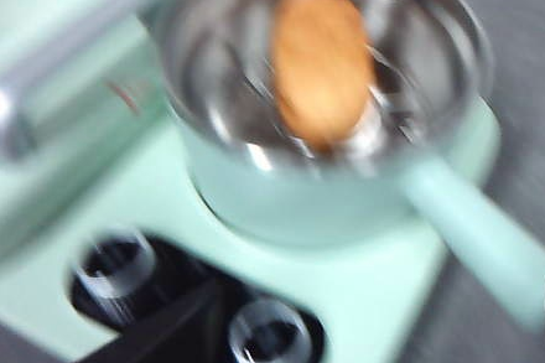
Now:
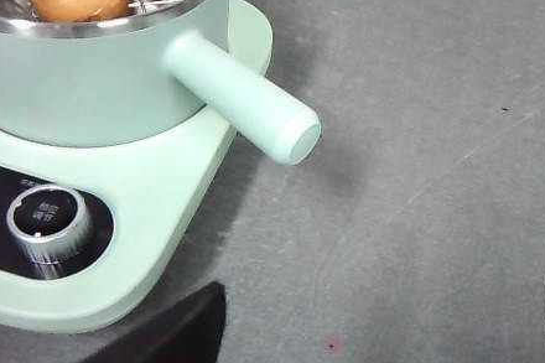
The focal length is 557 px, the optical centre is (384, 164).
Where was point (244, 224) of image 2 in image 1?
[444, 340]
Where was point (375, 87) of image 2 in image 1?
out of view
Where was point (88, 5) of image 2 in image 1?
[332, 116]
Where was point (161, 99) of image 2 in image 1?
[388, 218]
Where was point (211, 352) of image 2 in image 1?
on the gripper
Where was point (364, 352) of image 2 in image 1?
out of view
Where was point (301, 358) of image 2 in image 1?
out of view
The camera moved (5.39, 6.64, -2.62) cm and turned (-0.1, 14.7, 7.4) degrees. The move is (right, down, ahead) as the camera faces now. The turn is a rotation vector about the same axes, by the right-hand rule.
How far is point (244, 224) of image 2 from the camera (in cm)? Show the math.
In image 1: (444, 340)
Lens distortion: small
Corrected for the turn = (444, 340) rotated by (0.1, -14.7, -7.4) degrees = (323, 339)
Disparity in y = 339 − 224 = 115 px
Pixels from centre = 339 − 164 = 175 px
Depth = (focal length × move down − pixels from centre × move ahead) / disparity = (557 × 6.64 − 175 × (-2.62)) / 115 = (3698.48 − (-458.5)) / 115 = 4156.98 / 115 = 36.1 cm
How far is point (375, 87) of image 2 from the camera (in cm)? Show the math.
In image 1: out of view, so can't triangulate
Depth ≈ 46.9 cm
